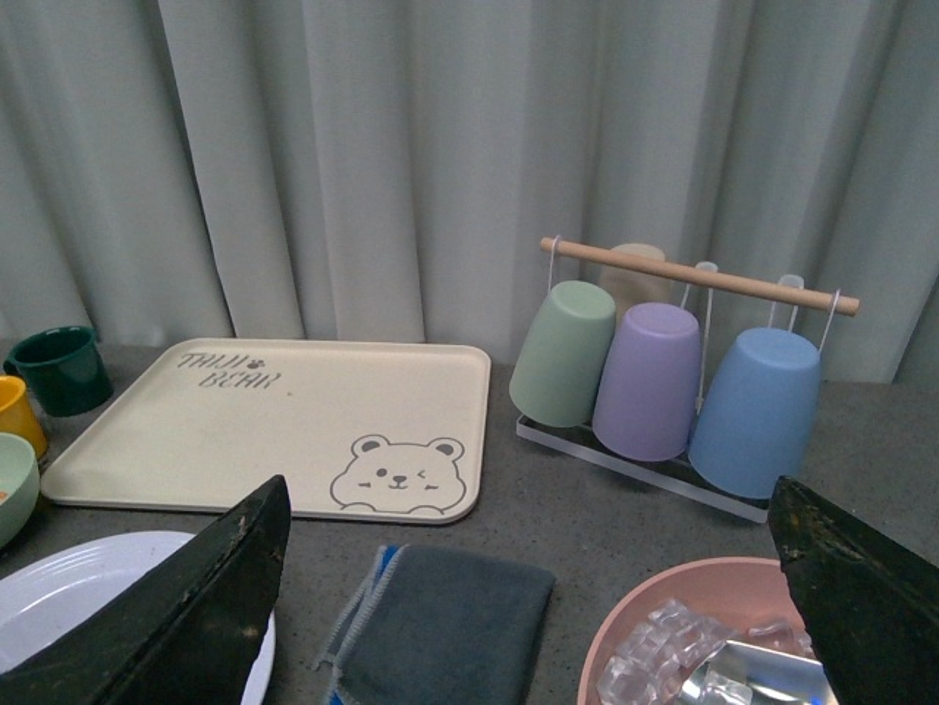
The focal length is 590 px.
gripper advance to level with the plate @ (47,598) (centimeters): 18.7
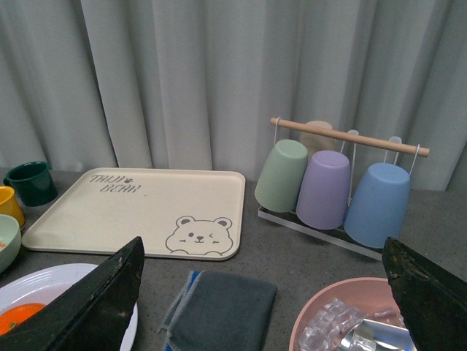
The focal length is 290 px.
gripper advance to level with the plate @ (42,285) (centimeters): 20.5
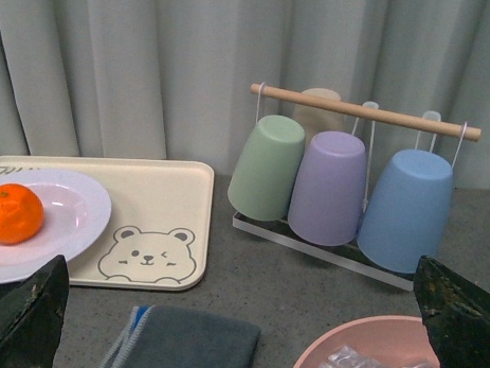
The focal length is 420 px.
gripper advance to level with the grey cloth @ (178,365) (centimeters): 16.0
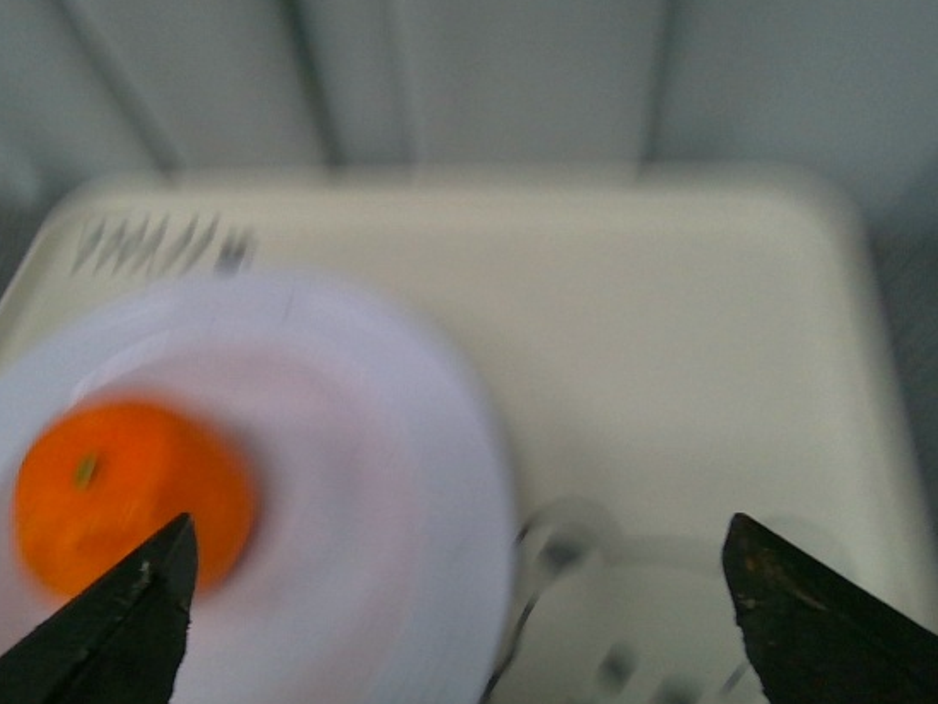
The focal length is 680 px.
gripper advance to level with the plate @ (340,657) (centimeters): 7.3
